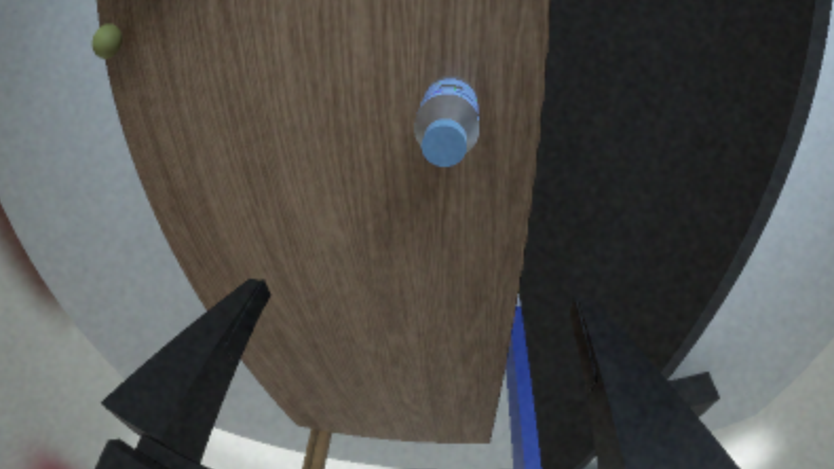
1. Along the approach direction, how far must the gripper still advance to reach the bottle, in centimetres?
about 15 cm
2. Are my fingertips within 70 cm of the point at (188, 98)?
yes
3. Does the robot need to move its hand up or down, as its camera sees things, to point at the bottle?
up
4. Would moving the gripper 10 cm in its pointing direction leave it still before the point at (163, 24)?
yes
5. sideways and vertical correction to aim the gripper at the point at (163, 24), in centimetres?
left: 32 cm, then up: 12 cm
